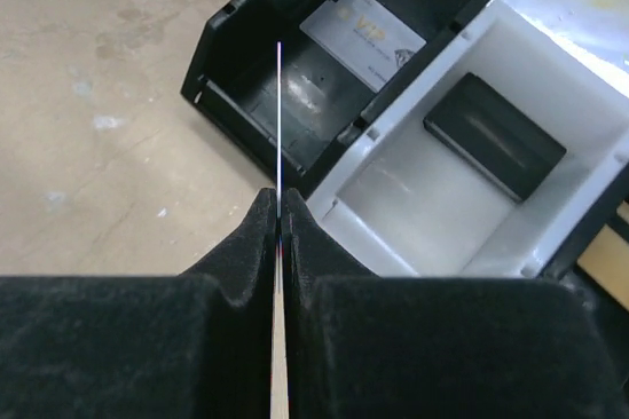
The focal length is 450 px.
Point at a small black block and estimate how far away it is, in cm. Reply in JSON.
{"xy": [494, 134], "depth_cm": 32.5}
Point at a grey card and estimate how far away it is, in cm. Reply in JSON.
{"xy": [363, 37], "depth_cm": 35.9}
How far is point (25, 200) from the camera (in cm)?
34.0
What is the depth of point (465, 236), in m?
0.320
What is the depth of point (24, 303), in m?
0.033
